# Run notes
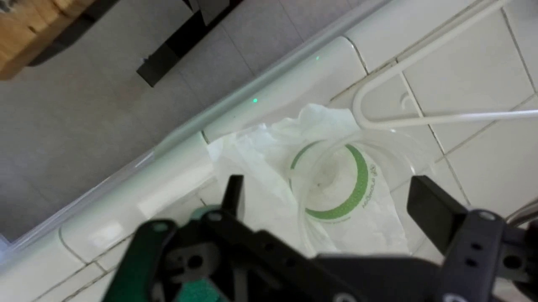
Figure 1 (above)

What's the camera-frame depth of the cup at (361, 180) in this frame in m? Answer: around 0.297 m
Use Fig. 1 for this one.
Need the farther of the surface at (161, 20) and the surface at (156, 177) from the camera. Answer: the surface at (161, 20)
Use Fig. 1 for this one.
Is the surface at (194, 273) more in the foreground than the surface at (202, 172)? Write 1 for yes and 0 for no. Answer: 1
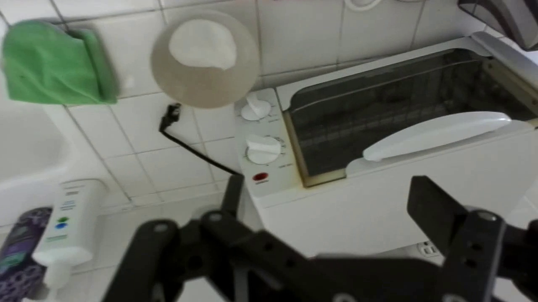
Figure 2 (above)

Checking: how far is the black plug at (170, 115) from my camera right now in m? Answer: around 0.458 m
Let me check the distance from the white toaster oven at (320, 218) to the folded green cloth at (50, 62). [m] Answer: around 0.369 m
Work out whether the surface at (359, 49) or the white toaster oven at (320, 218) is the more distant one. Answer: the surface at (359, 49)
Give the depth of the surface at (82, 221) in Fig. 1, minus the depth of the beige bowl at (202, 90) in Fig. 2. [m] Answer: -0.123 m
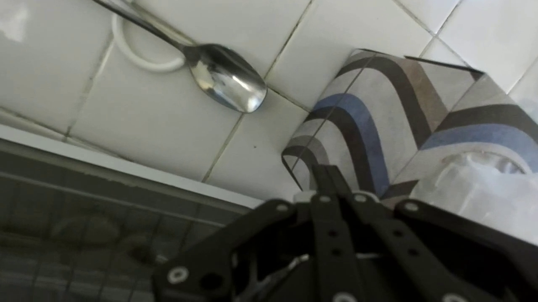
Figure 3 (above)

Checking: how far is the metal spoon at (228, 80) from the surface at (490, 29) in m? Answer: around 0.242 m
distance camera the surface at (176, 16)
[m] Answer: around 0.223 m
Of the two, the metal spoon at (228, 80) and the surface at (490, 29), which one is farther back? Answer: the surface at (490, 29)
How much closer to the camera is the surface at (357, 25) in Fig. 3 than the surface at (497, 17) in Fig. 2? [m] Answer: 0.113 m
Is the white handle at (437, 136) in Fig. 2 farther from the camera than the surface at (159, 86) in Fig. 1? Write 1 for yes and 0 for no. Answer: 0
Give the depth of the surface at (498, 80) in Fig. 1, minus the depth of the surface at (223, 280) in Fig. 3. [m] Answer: 0.216 m
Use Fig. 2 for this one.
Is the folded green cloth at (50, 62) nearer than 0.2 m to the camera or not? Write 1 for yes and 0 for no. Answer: 0
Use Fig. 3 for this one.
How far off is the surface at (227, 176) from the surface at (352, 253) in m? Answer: around 0.204 m
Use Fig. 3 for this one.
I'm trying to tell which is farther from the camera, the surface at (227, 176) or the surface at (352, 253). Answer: the surface at (227, 176)
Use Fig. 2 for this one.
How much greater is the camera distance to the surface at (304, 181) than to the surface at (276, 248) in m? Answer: around 0.238 m
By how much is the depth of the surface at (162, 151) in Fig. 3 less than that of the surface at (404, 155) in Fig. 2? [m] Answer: 0.059 m
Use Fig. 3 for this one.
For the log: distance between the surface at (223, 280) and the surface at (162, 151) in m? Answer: around 0.195 m
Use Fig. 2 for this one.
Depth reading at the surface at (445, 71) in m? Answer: around 0.414 m
